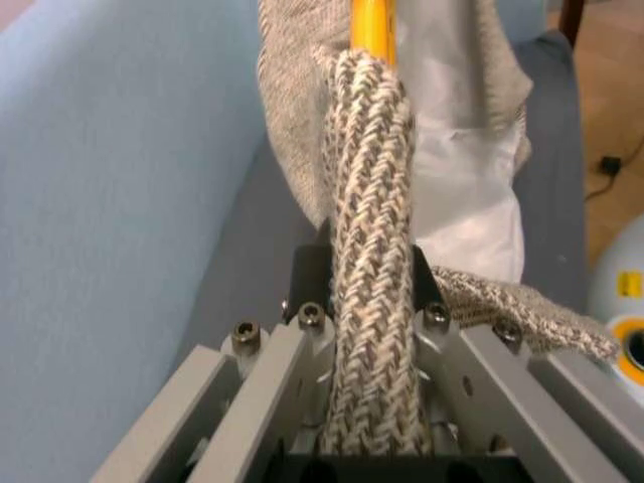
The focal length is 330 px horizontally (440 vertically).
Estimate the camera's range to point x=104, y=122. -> ~48.3 centimeters
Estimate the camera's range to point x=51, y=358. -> ~42.4 centimeters
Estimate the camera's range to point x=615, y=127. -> ~98.3 centimeters
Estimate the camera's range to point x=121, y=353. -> ~50.6 centimeters
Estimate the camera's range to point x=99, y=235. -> ~47.4 centimeters
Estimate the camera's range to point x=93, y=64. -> ~47.6 centimeters
